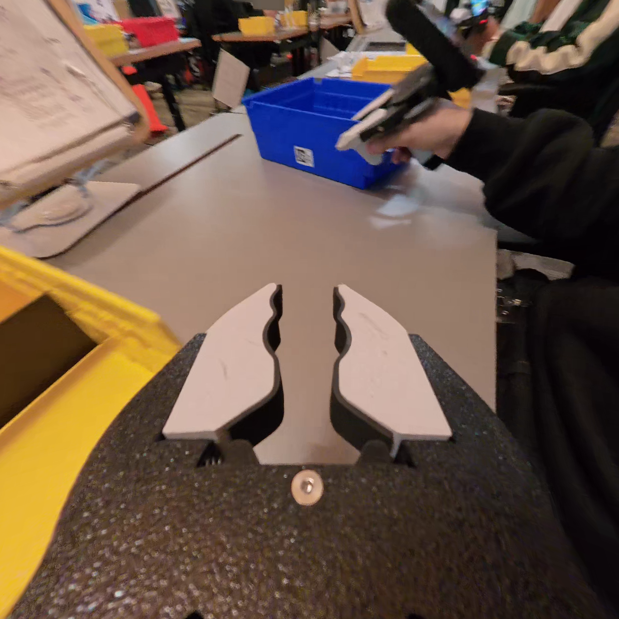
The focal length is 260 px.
Comparing pixel <93, 60> and pixel <154, 10>, the smaller distance from the camera belongs to pixel <93, 60>.
The camera depth at pixel <251, 194> is 47 centimetres.
The depth offset of pixel <79, 24> relative to pixel <203, 282> is 5 centimetres.
Looking at pixel <528, 334> and pixel <344, 120>, what sits nearer the lens is pixel <528, 334>.
